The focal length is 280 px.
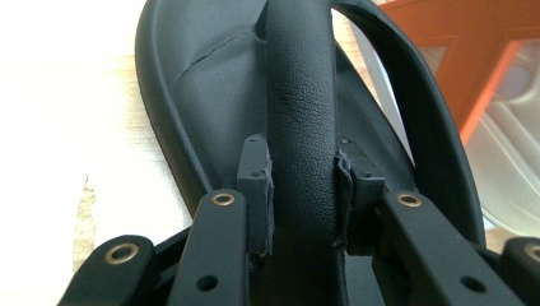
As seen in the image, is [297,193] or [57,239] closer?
[297,193]

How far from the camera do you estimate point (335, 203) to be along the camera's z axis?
8.6cm

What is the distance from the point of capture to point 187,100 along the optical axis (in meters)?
0.126

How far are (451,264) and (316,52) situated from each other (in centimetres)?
6.6

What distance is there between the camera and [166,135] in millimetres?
98

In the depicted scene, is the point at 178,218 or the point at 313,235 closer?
the point at 313,235

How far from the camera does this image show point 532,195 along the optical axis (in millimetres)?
151

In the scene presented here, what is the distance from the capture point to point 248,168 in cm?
7.9

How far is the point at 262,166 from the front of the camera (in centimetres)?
8.0

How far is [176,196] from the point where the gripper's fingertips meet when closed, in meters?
0.071

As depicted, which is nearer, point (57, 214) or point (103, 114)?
point (57, 214)

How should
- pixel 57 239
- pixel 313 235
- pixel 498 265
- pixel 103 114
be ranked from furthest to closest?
pixel 103 114 → pixel 57 239 → pixel 313 235 → pixel 498 265

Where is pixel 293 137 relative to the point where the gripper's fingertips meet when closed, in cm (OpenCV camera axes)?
(-0.3, -0.7, -2.5)

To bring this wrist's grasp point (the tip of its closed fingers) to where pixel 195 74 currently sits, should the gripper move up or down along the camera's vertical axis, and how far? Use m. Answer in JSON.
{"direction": "up", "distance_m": 0.040}

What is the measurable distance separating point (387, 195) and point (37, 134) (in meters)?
0.163

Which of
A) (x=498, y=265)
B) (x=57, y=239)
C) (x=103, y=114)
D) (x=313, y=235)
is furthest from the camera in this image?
(x=103, y=114)

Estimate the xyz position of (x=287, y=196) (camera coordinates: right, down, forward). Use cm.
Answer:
(0.5, 1.4, 8.8)

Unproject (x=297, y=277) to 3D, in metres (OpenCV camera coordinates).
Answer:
(0.009, 0.039, 0.087)

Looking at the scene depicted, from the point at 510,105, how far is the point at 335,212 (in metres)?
0.137

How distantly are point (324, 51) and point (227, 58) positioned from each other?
0.074 meters

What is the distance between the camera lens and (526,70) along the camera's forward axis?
143mm

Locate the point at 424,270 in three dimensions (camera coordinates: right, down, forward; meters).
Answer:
(0.030, 0.022, 0.052)

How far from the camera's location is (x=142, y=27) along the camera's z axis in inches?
4.43

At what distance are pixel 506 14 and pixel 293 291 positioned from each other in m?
0.150

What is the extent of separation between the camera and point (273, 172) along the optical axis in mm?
89

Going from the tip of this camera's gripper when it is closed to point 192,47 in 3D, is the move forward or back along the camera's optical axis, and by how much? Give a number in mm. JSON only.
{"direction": "forward", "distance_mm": 26}

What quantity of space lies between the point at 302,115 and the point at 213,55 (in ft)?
0.264
